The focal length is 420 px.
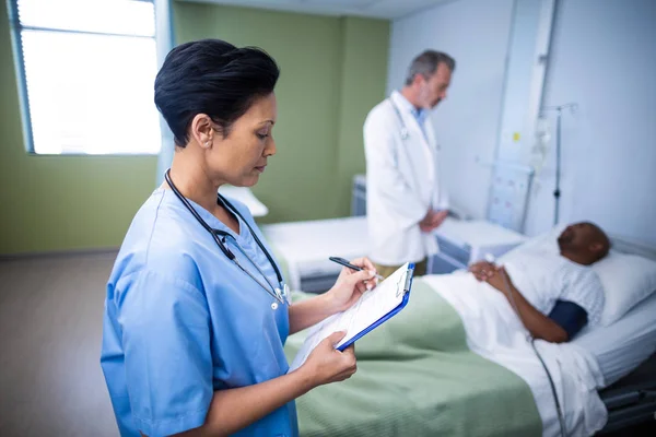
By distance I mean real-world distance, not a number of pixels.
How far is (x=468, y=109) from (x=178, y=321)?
283cm

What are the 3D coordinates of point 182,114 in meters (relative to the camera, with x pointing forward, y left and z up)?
(0.71, 0.24, 0.17)

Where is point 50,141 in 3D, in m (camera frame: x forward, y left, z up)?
(2.17, 1.42, 0.39)

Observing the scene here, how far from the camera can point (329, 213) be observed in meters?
4.21

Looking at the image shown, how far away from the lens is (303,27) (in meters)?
3.71

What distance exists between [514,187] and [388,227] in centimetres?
98

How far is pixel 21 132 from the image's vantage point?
2.88m

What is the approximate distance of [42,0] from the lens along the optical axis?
1369mm

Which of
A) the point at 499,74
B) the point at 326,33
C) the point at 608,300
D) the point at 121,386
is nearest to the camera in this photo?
the point at 121,386

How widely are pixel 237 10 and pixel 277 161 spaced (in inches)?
50.3

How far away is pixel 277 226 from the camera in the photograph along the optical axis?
3.19m

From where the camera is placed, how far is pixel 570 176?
2.28 m

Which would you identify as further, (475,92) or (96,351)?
(475,92)

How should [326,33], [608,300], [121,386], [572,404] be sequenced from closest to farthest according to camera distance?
[121,386], [572,404], [608,300], [326,33]

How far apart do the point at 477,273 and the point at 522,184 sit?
0.98 metres

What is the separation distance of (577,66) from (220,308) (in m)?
2.31

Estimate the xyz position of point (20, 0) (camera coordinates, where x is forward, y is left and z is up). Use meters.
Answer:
(1.36, 0.99, 0.70)

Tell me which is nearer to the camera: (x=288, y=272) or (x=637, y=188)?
(x=637, y=188)

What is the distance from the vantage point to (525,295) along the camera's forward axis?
70.3 inches

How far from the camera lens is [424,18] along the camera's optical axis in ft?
11.1

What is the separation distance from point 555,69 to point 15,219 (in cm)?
358

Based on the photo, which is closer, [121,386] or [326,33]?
[121,386]

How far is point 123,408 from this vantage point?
0.76 metres
